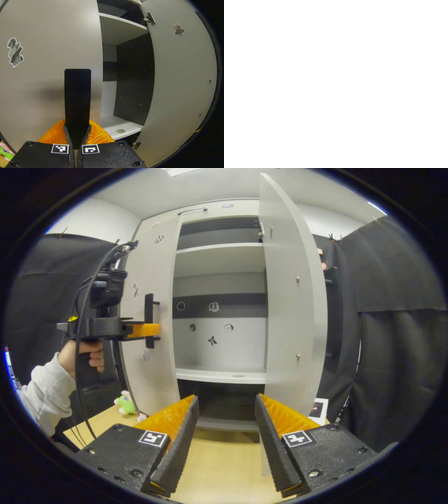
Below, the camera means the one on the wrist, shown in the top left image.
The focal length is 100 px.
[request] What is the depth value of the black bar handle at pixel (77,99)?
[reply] 10.8 cm
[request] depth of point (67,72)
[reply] 10.2 cm
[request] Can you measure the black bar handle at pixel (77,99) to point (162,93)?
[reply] 28.0 cm
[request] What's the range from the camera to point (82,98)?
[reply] 11.0 cm
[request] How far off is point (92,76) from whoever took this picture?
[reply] 17.5 cm
